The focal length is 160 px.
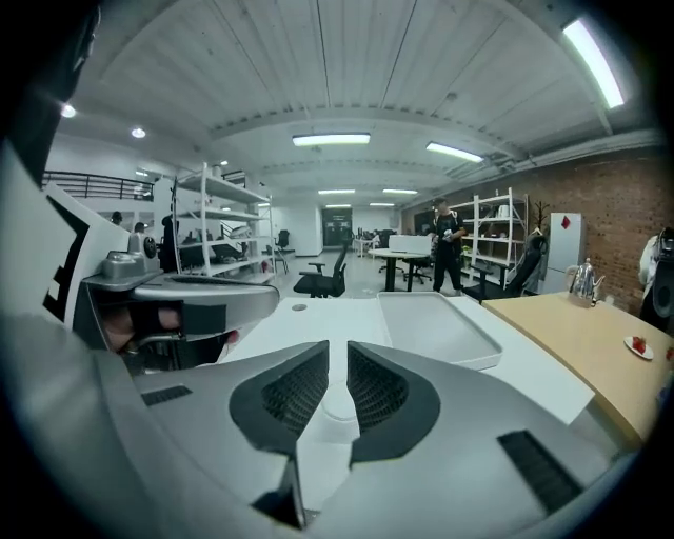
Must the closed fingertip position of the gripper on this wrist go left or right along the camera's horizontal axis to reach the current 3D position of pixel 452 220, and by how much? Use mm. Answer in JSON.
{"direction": "right", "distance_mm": 1687}

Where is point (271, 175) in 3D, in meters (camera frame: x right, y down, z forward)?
(-1.750, -2.397, 3.696)

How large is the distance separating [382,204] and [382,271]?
2.817 meters

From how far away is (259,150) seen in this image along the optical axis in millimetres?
2566

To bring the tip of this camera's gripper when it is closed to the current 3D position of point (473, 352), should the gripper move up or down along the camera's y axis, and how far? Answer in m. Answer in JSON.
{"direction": "down", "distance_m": 0.155}

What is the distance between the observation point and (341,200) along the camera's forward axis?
18.167 feet

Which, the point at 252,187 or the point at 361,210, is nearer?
the point at 252,187

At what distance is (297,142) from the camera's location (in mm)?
2014

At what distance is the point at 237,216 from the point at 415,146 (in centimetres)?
352.8

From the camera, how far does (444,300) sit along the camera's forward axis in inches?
20.15

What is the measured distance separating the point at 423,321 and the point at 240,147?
373.1 cm

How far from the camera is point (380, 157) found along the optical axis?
3.193 metres

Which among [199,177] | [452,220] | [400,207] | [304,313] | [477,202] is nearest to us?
[304,313]

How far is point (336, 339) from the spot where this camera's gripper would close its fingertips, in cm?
31.9

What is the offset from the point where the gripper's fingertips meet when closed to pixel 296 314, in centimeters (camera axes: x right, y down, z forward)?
(-13.3, 11.3, 41.4)

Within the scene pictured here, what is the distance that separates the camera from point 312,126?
2047 millimetres

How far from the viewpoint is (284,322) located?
1.540 ft

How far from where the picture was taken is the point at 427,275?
11.235 feet

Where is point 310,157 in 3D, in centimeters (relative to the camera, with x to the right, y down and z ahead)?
(-61.8, -246.3, 317.3)

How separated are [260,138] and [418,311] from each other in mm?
3345

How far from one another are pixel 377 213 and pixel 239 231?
15.547 feet

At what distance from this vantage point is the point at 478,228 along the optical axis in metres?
2.924

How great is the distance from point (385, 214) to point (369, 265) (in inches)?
90.78

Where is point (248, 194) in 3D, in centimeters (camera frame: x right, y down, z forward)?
(-154.6, -124.0, 240.4)

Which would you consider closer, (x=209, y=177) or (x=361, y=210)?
(x=209, y=177)

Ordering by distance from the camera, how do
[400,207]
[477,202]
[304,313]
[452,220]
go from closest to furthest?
[304,313], [452,220], [477,202], [400,207]

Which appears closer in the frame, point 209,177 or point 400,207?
point 209,177
